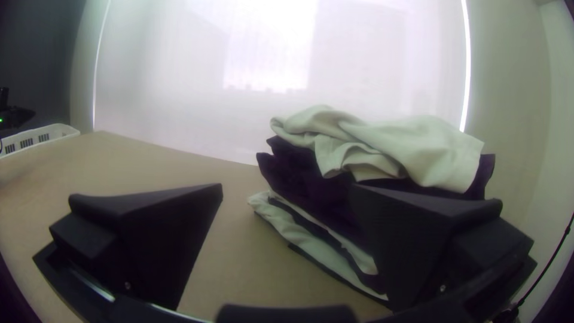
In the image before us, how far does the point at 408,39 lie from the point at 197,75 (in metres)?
0.781

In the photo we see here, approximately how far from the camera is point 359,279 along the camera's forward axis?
0.188m

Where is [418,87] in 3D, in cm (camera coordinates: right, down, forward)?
(45.6, -17.2, 59.5)

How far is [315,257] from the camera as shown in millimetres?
230

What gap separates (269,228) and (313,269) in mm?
106

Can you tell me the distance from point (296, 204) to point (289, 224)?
3.7 cm

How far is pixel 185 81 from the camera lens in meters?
0.713

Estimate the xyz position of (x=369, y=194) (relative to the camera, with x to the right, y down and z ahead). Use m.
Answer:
(0.037, 0.026, 0.085)

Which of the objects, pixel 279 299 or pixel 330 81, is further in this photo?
pixel 330 81

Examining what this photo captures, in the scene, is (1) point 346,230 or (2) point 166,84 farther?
(2) point 166,84

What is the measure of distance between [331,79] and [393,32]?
0.289 meters

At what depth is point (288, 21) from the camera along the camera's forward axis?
2.026 feet

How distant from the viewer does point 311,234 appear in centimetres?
25.6

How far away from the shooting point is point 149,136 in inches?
30.88

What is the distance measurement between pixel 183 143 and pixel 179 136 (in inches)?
1.39

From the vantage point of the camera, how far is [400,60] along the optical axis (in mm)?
587

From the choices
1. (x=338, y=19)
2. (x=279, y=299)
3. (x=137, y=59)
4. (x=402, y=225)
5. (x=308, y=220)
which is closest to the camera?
(x=402, y=225)

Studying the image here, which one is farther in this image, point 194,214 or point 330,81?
point 330,81

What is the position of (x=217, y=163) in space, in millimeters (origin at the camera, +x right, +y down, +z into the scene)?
(-197, 75, 552)

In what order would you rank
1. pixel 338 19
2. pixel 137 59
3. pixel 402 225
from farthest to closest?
pixel 137 59 > pixel 338 19 > pixel 402 225

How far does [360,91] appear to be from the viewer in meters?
0.638

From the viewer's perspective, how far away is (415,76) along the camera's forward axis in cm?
58.9

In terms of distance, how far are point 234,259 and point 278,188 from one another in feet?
0.387
